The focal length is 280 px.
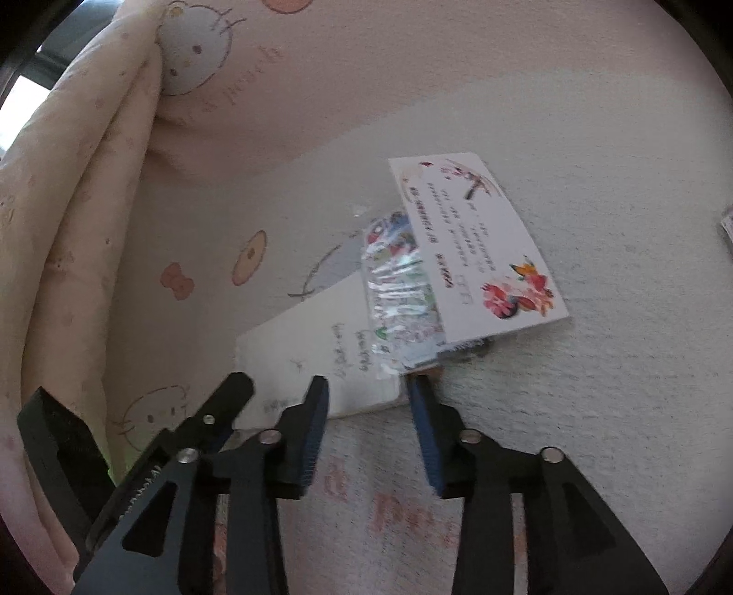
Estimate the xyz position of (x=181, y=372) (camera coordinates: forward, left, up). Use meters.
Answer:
(0.245, 0.196, -0.067)

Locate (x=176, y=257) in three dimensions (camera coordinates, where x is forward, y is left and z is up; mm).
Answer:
(355, 292, 80)

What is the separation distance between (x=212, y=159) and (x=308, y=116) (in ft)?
0.55

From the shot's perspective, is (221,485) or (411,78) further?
(411,78)

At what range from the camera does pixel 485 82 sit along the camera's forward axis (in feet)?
0.48

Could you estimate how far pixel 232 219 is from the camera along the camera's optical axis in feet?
0.97

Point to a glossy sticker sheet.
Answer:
(399, 289)

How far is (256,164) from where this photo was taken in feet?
0.97

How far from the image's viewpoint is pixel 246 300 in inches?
8.32

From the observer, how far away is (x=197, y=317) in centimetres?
26.1

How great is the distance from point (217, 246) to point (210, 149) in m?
0.15

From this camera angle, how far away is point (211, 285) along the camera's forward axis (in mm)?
265

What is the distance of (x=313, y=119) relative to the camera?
0.23 meters

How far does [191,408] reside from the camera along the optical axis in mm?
212

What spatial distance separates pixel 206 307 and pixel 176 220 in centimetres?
23.2

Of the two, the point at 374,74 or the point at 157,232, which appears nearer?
the point at 374,74

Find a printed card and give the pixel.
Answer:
[477, 247]

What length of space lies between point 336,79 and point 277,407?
0.896 feet
